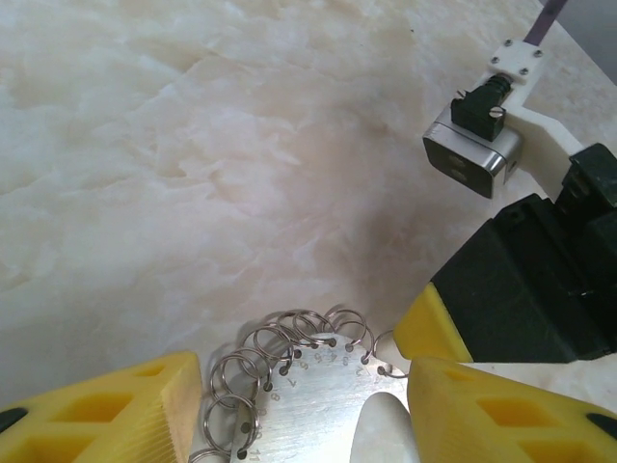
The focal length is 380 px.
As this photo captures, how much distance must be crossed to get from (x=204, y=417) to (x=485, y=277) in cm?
12.9

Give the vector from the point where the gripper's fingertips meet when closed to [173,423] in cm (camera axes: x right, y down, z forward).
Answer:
(-2.7, 0.4, -1.8)

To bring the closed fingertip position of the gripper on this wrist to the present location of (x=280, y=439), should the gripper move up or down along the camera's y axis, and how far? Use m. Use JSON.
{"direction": "down", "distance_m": 0.056}

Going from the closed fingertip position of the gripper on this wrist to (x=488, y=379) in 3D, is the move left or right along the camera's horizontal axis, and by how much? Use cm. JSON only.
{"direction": "right", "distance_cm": 3.7}

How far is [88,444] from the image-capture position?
5.8 centimetres

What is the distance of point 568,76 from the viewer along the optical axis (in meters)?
0.425

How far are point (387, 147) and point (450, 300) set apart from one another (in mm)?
147

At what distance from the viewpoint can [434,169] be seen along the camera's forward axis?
0.910ft

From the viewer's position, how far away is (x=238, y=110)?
0.237 meters

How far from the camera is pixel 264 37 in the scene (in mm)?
274

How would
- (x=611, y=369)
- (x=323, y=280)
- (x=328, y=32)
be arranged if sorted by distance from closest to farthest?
1. (x=323, y=280)
2. (x=611, y=369)
3. (x=328, y=32)

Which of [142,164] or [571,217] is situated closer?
[571,217]

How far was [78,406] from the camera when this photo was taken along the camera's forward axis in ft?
0.226

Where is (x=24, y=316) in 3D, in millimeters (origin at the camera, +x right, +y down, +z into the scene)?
(-113, 33, 153)

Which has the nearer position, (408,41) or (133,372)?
(133,372)

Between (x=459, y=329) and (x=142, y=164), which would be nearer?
(x=459, y=329)

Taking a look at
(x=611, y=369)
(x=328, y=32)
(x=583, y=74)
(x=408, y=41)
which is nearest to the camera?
(x=611, y=369)

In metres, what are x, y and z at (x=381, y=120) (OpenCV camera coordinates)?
(0.059, -0.085, 0.280)

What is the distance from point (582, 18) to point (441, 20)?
0.317m

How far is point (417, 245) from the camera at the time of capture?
9.50 inches

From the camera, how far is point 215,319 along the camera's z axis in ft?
0.587

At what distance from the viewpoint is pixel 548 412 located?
0.212ft

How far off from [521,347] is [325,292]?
0.096m

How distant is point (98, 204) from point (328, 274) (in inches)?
4.79

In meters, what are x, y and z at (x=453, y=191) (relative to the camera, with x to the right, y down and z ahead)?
(0.110, -0.031, 0.275)

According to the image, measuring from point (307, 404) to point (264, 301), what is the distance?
0.053 meters

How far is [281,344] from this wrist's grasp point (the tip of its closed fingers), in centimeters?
9.4
